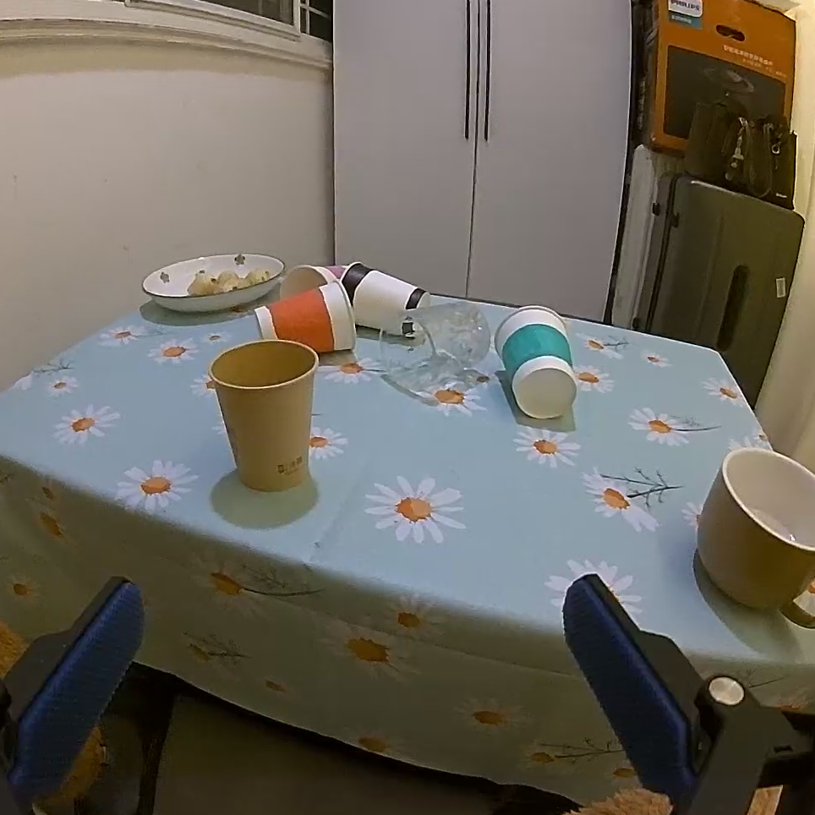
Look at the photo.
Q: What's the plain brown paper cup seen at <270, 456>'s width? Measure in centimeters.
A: 5.7 centimeters
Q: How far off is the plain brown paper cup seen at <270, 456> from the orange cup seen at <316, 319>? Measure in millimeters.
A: 210 millimeters
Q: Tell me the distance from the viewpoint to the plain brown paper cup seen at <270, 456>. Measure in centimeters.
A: 34.1 centimeters
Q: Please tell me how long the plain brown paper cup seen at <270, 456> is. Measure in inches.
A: 4.1 inches
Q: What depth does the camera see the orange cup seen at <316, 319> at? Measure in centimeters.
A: 50.5 centimeters
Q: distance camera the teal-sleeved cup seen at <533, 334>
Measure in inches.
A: 17.3 inches
